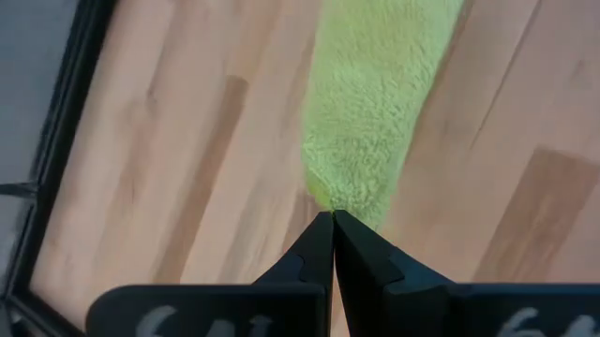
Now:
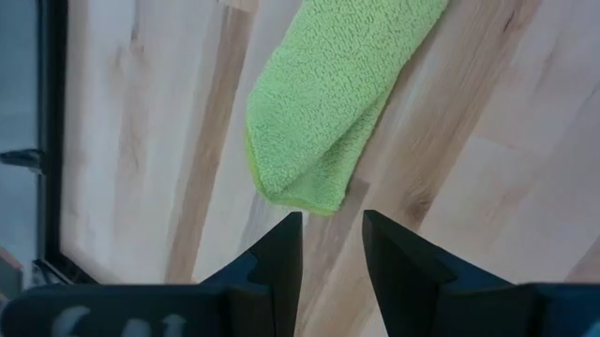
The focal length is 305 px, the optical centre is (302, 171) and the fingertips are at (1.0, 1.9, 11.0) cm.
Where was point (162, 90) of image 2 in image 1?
[168, 134]
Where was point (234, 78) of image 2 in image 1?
[231, 128]
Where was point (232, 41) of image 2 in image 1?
[232, 101]
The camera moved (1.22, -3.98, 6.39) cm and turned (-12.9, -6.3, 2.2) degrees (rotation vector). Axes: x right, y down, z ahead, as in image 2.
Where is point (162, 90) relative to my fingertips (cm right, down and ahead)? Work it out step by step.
Same point in image 1: (168, 134)
Lens distortion: small
With the camera's turn undone = (168, 134) rotated by (12.9, 6.3, -2.2) degrees = (198, 69)
Shift in x = 198 - 162 = 36 px
Pixels from centre = 198 - 302 = -104 px
Depth = (focal length * move right - pixels from centre * move ahead) / shift = (305 * 1.22 - (-104) * 6.39) / 36 = (372.1 - (-664.56)) / 36 = 1036.66 / 36 = 28.8 cm
Right of the camera ~ -13.4 cm
Down from the camera ~ -7.8 cm
Offset = (right, down, depth) - fingertips = (-13.4, -7.8, 28.8) - (1.0, 1.9, 11.0) = (-14.4, -9.7, 17.8) cm
Between the fingers? no
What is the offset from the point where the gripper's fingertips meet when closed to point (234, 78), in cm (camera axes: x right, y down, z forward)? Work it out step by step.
Same point in image 1: (231, 128)
Lens distortion: small
With the camera's turn undone = (231, 128) rotated by (12.9, 6.3, -2.2) degrees = (260, 58)
Shift in x = 260 - 234 = 26 px
Pixels from centre = 260 - 302 = -42 px
Depth = (focal length * move right - pixels from centre * move ahead) / shift = (305 * 1.22 - (-42) * 6.39) / 26 = (372.1 - (-268.38)) / 26 = 640.48 / 26 = 24.6 cm
Right of the camera = (x - centre x) * depth / focal length = (234 - 302) * 24.6 / 305 = -5.5 cm
Down from the camera = (y - centre y) * depth / focal length = (78 - 171) * 24.6 / 305 = -7.5 cm
Offset = (right, down, depth) - fingertips = (-5.5, -7.5, 24.6) - (1.0, 1.9, 11.0) = (-6.5, -9.4, 13.6) cm
Between the fingers? no
